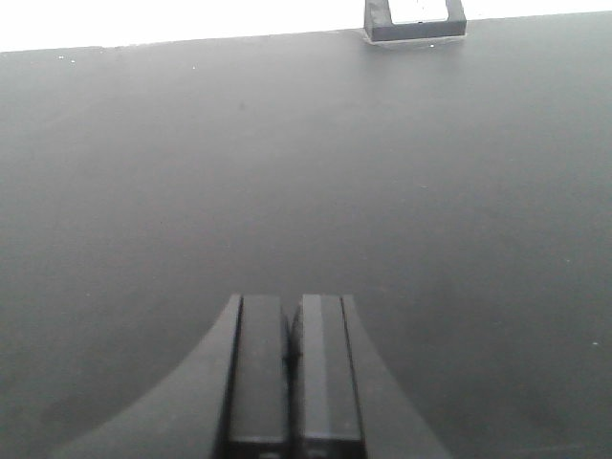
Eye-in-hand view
How far back from the lens is pixel (x=17, y=163)?
(1) 0.984m
(2) 0.479m
(3) 0.114m
(4) 0.233m
Answer:
2
Next: pixel (x=185, y=20) or pixel (x=65, y=325), which is closer to the camera?
(1) pixel (x=65, y=325)
(2) pixel (x=185, y=20)
Answer:
1
Compare pixel (x=123, y=222) with pixel (x=336, y=411): which one is closer to the camera?
(1) pixel (x=123, y=222)
(2) pixel (x=336, y=411)
Answer:
2
Would you say pixel (x=319, y=141) is behind pixel (x=173, y=42), depth-wise, from the camera's view?
(1) Yes
(2) No
Answer:
2
